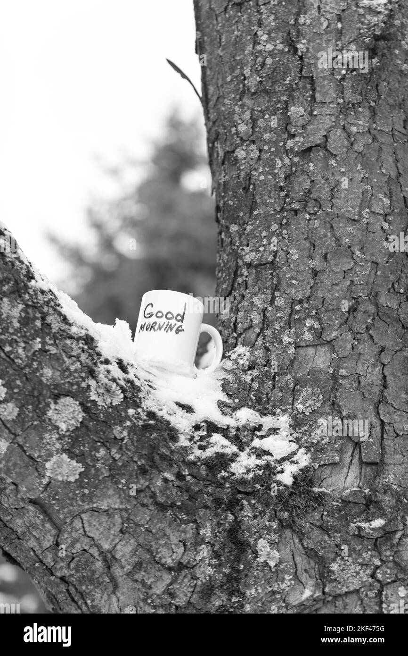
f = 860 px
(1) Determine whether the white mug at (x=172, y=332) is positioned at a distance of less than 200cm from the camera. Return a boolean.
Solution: true
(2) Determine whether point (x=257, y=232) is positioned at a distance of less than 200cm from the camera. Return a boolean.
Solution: true
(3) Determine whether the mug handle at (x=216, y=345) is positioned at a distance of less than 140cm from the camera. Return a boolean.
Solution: true
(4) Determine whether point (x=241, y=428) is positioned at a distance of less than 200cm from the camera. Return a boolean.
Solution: true
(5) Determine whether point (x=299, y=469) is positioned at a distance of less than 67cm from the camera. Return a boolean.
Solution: false
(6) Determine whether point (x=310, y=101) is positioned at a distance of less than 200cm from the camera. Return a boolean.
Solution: true
